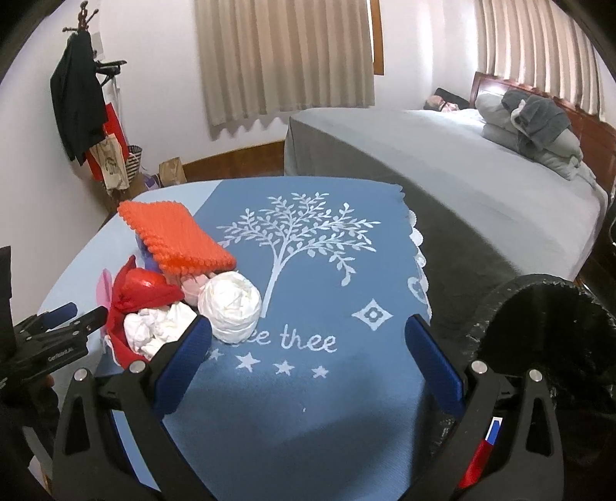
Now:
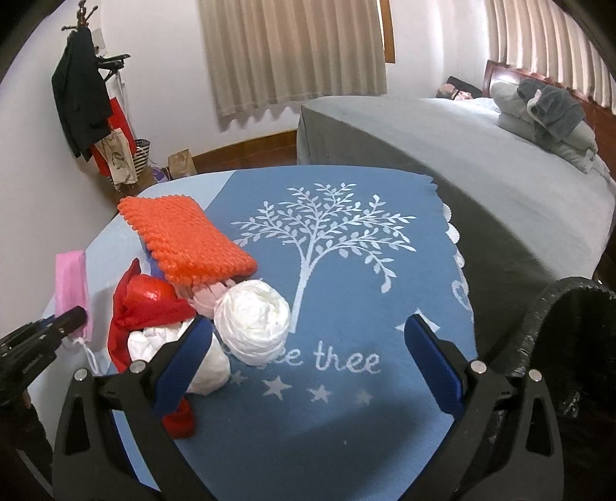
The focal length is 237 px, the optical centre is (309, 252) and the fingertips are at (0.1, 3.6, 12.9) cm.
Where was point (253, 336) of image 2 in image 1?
[228, 315]
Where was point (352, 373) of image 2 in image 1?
[312, 351]
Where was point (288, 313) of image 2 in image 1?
[259, 300]
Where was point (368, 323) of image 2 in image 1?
[328, 311]
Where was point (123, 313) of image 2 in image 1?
[121, 299]
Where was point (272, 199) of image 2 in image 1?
[253, 207]
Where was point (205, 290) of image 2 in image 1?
[191, 280]
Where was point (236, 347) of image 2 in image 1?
[215, 325]
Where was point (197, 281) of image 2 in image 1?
[185, 272]
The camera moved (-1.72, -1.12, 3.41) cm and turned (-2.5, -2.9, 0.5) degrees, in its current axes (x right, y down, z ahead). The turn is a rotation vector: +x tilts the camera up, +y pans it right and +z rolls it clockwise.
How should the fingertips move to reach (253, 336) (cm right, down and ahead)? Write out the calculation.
In image 1: (228, 315)
Lens distortion: small
With the camera's turn undone = (228, 315) rotated by (2.5, 2.9, -0.5) degrees = (242, 304)
Disparity in y = 304 − 336 = -32 px
Pixels from centre = 304 − 252 = 52 px
Depth = (focal length × move down − pixels from centre × move ahead) / disparity = (237 × (-1.12) − 52 × 3.41) / (-32) = (-265.44 − 177.32) / (-32) = -442.76 / (-32) = 13.8 cm
Right of the camera ≈ -3.5 cm
Down from the camera ≈ 5.2 cm
Offset = (right, down, depth) − fingertips = (-3.5, 5.2, 13.8) − (0.1, 3.6, 12.9) = (-3.6, 1.6, 0.9) cm
Would the fingertips close on that exact spot? maybe
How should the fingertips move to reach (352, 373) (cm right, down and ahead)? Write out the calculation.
In image 1: (312, 351)
Lens distortion: too large to triangulate
Depth ≈ 14.0 cm
Right of the camera ≈ 2.8 cm
Down from the camera ≈ 8.0 cm
Offset = (right, down, depth) − fingertips = (2.8, 8.0, 14.0) − (0.1, 3.6, 12.9) = (2.7, 4.4, 1.1) cm
Would the fingertips close on that exact spot? no
